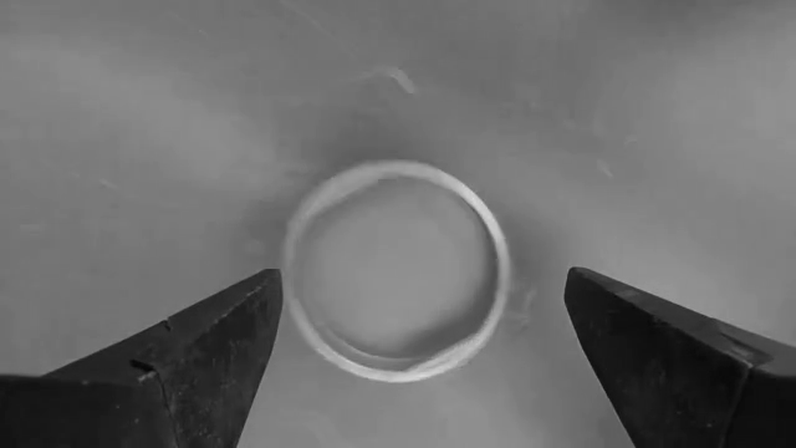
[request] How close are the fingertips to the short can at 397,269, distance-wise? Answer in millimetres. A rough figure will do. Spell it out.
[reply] thirty millimetres
